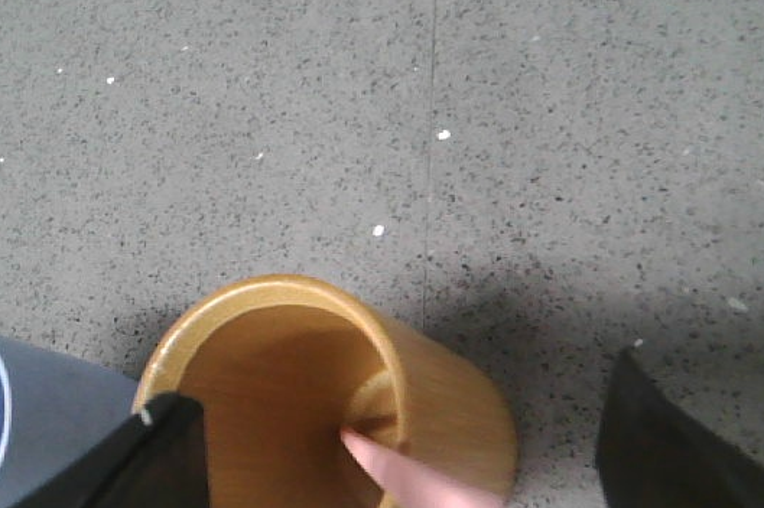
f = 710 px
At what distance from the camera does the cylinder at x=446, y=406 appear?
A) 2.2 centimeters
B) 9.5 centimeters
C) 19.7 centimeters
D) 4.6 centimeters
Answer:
C)
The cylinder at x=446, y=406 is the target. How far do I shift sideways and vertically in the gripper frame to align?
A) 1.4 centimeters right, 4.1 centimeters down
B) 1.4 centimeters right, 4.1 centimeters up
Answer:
A)
